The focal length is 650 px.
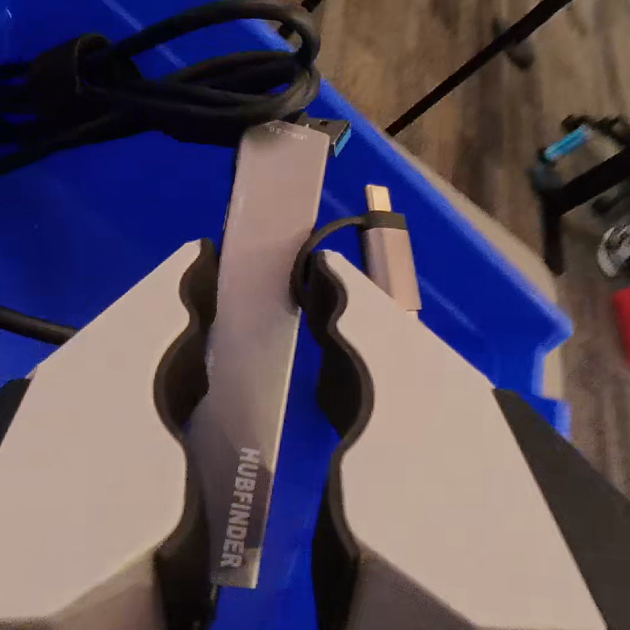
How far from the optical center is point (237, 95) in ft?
0.477

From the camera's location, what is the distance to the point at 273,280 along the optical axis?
0.471 ft

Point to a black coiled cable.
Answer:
(156, 82)

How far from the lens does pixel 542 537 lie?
0.074 meters

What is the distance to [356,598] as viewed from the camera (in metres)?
0.072

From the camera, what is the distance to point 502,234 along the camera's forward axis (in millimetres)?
455

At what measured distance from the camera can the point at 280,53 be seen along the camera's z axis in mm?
148

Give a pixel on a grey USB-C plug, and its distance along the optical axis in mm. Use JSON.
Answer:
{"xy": [395, 250], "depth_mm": 160}

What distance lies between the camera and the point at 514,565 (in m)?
0.071

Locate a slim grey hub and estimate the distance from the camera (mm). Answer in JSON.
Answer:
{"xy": [261, 343], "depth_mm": 140}

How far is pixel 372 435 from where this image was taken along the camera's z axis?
8.6 cm
